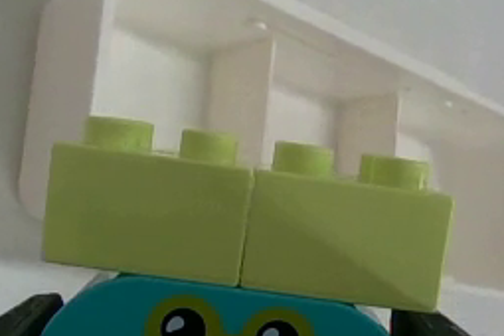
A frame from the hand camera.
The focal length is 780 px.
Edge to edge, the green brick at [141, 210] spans 0.8 in.
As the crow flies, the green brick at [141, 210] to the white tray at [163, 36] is 8.0 in.
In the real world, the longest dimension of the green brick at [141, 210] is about 1.2 in.
